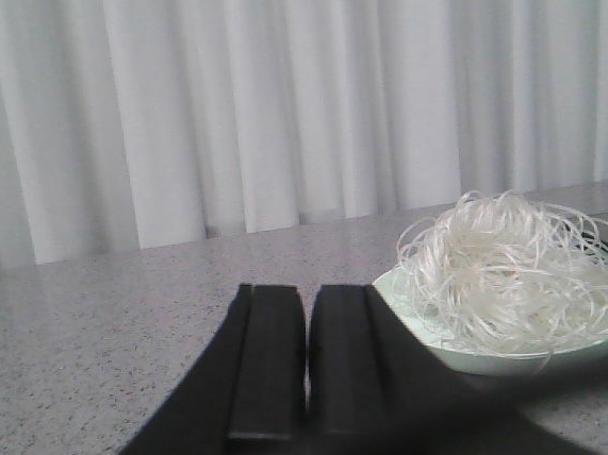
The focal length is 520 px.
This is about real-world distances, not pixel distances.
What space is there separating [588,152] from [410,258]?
54.7 centimetres

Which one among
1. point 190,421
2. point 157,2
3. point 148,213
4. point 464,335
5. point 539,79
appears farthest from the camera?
point 539,79

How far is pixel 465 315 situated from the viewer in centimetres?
33.9

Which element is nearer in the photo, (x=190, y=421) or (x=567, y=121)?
(x=190, y=421)

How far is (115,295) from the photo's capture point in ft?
1.826

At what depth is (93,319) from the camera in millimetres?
497

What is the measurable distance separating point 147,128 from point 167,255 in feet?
0.563

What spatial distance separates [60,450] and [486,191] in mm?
684

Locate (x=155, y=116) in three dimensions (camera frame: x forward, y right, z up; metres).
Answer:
(0.691, -0.197, 0.148)

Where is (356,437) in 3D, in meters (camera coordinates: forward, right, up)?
(0.075, 0.007, -0.029)

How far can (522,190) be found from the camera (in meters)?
0.796

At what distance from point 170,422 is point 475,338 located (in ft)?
0.931

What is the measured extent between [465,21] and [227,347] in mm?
772

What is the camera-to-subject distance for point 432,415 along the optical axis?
71mm

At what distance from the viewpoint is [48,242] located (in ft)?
2.353

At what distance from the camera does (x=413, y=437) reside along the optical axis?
0.226ft

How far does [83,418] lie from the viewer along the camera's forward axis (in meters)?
0.336

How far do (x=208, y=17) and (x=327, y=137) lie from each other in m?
0.229

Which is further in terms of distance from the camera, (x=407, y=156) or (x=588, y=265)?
(x=407, y=156)

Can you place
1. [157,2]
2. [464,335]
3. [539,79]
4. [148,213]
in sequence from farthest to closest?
[539,79] > [148,213] > [157,2] > [464,335]

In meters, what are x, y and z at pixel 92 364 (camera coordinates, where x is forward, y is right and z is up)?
(0.407, -0.161, -0.103)

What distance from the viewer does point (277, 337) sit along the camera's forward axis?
0.310 ft
